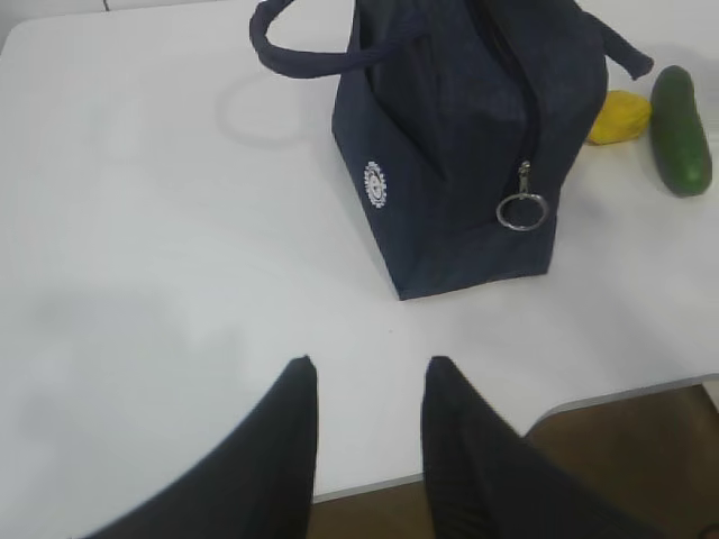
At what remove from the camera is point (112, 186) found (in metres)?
0.480

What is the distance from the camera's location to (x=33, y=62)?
593 mm

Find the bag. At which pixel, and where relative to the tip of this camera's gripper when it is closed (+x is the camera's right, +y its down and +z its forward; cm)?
(462, 170), offset (5.5, -7.7, 18.8)

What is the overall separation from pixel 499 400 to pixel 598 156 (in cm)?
26.8

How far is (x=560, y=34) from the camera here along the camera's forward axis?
309 mm

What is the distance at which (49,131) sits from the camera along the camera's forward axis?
524mm

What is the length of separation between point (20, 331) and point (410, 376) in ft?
0.900

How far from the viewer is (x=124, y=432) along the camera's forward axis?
1.142ft

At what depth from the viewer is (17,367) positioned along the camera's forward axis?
14.74 inches

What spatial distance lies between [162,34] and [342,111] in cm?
29.7

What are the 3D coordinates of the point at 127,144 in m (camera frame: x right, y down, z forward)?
(-0.214, -0.099, 0.514)

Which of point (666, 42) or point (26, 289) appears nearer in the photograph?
point (26, 289)

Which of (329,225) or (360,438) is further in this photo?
(329,225)

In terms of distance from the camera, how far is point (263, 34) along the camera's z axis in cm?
34.8

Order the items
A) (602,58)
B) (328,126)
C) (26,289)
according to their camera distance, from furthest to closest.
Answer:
(328,126)
(26,289)
(602,58)

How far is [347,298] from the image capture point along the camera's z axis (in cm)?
41.3

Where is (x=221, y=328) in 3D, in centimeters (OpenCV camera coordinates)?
(-9.8, 5.5, 39.5)

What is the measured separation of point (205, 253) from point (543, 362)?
0.265 m
